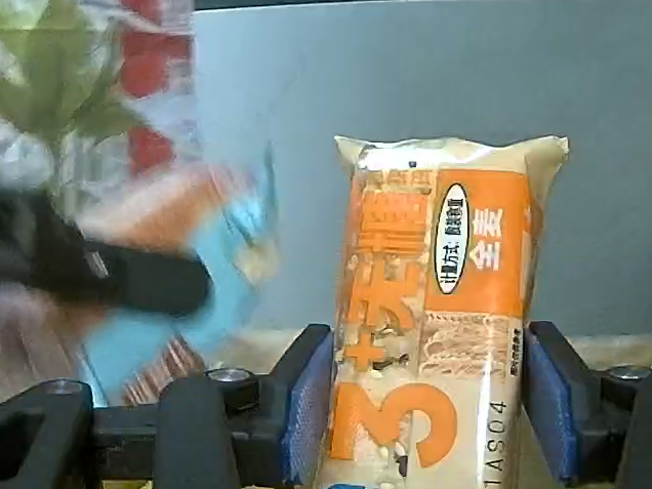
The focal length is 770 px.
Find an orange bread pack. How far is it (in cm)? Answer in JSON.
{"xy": [434, 348], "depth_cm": 12.3}
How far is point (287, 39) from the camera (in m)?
1.196
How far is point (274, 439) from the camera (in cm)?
9.0
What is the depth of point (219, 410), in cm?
8.6
